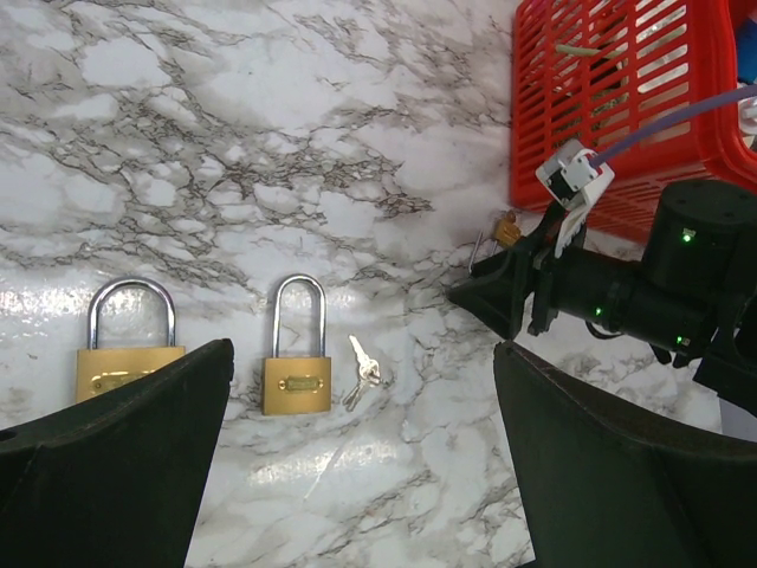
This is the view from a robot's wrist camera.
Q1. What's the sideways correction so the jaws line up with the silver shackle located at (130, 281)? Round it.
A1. 17 cm left or so.

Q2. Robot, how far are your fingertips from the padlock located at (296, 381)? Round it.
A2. I estimate 24 cm.

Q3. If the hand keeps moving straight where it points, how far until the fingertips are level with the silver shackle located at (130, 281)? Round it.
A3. Still 13 cm.

